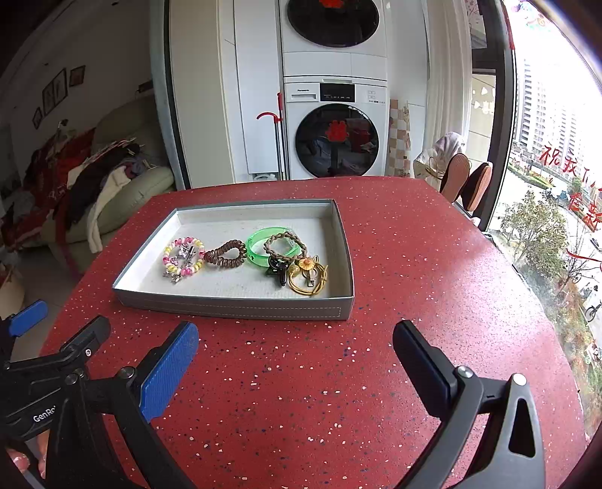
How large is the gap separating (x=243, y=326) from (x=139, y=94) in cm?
229.7

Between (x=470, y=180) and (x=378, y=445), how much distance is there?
3.406ft

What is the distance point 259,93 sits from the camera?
1074mm

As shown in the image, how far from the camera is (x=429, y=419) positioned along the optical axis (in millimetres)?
134

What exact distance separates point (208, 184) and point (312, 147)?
622 millimetres

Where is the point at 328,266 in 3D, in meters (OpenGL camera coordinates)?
(0.043, -0.012, -0.290)

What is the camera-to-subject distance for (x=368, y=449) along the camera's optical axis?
4.93 inches

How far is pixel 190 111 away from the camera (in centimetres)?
87.2

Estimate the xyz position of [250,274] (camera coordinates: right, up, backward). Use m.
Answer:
(-0.055, -0.022, -0.284)

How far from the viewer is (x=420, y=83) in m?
1.023

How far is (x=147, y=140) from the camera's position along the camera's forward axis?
1138 mm

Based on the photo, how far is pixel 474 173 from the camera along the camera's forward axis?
2.380 ft

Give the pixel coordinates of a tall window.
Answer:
(546,188)

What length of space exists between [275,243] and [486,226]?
126.5 cm

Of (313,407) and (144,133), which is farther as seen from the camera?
(144,133)

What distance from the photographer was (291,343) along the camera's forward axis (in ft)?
0.693

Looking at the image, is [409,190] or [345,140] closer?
[409,190]

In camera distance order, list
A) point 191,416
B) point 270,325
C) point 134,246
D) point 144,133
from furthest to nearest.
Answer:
point 144,133 > point 134,246 > point 270,325 > point 191,416
